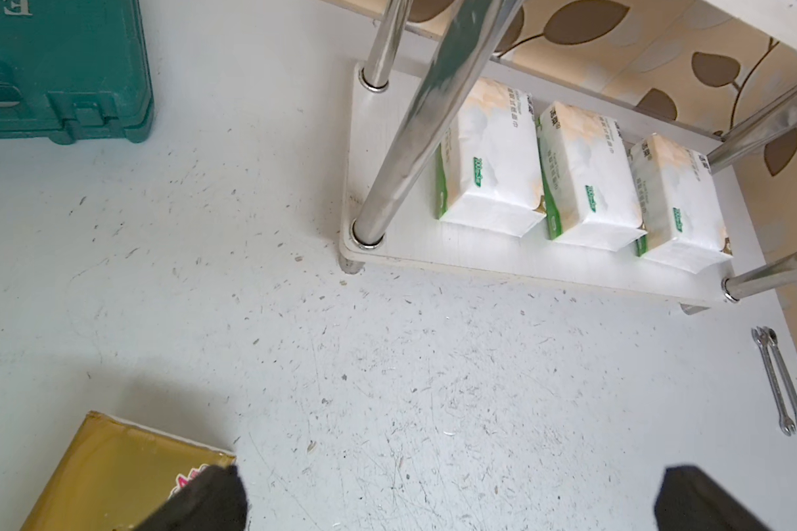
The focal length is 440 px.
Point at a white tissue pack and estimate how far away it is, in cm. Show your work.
Position in the image: (487, 156)
Edges: (485, 79), (491, 230)
Apparent span = sqrt((491 - 485)^2 + (230 - 79)^2) = 151 px
True span: about 13.5 cm
Distance = focal length * true span / apparent span = 440 * 13.5 / 151 = 39.3 cm
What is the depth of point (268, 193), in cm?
41.5
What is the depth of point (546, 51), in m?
0.669
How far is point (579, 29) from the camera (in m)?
0.638
